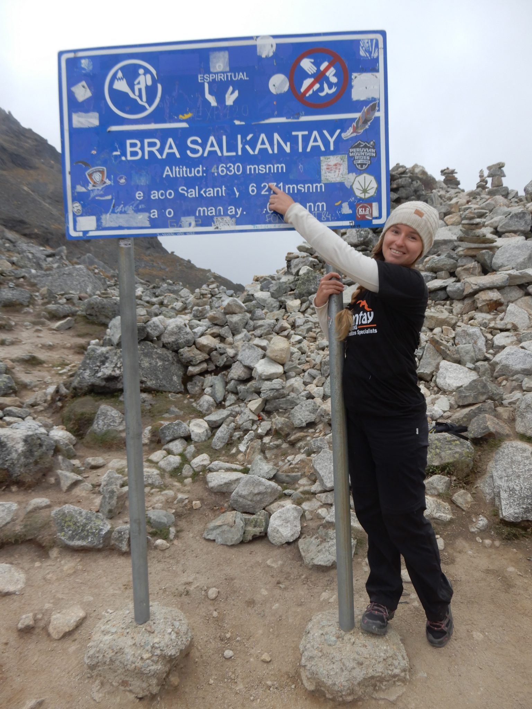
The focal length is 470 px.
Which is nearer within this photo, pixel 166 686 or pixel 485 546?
pixel 166 686

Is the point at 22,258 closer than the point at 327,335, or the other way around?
the point at 327,335

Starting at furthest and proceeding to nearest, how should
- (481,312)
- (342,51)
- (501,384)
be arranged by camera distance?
1. (481,312)
2. (501,384)
3. (342,51)

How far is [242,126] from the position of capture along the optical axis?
2293 millimetres

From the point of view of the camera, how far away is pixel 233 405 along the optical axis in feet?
19.0

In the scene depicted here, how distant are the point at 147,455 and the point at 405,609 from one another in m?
3.04

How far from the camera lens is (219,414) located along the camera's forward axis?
552 centimetres

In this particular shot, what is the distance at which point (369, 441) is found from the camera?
2.42 meters

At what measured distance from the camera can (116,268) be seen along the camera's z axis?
25969 millimetres

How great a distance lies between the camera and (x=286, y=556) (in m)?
3.52

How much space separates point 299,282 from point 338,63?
6.38 meters

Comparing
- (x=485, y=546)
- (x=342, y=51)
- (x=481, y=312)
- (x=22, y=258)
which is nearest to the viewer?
(x=342, y=51)

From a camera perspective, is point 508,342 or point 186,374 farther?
point 186,374

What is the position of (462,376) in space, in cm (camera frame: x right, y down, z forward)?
(211, 24, 505)

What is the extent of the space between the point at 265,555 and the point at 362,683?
4.30 ft

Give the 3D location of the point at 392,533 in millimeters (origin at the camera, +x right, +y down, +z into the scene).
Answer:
(644, 913, 2398)

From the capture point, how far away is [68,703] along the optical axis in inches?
93.4

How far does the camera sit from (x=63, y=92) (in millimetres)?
2328

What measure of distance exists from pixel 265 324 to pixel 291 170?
5.04 meters

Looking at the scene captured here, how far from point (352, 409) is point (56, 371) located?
5.69 m

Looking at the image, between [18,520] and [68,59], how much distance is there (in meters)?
3.13

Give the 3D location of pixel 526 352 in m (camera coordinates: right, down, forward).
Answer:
(2.79, -0.02, 5.02)

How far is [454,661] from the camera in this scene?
8.29 feet
